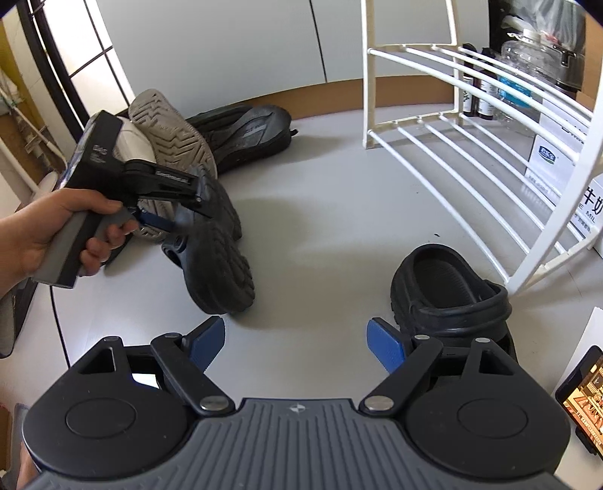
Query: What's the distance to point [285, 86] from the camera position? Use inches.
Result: Point [285, 86] lies at roughly 23.9 inches from the camera.
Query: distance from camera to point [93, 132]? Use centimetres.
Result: Measured from the camera, point [93, 132] is 20.0 centimetres away.
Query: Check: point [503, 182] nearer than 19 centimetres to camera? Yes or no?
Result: no
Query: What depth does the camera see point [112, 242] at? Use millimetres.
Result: The z-distance from the camera to point [112, 242] is 244 millimetres.
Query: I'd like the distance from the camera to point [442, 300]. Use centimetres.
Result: Point [442, 300] lies at roughly 26.7 centimetres from the camera.
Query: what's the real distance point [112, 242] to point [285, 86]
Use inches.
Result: distance from point [112, 242] to point [285, 86] is roughly 22.4 inches
